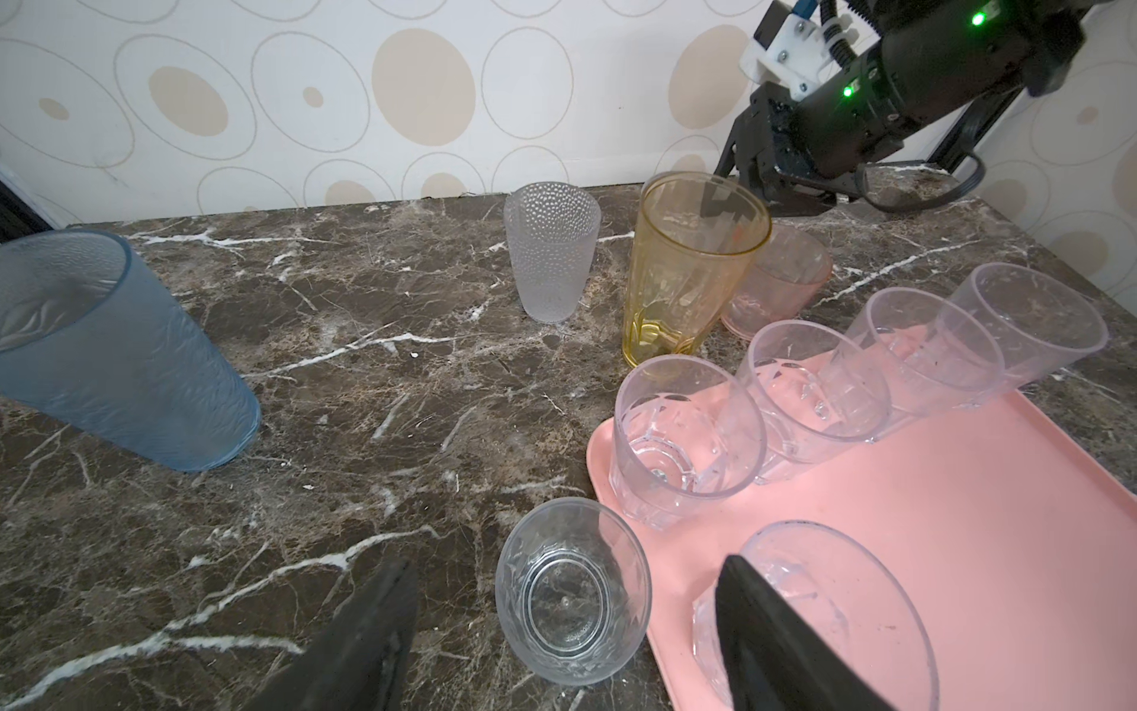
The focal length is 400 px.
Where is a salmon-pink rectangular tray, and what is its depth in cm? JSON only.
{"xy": [980, 505], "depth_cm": 29.6}
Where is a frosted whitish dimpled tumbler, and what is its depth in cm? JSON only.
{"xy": [551, 211], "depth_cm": 33.9}
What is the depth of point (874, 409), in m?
0.241
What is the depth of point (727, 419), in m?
0.249
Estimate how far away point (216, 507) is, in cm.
27.2
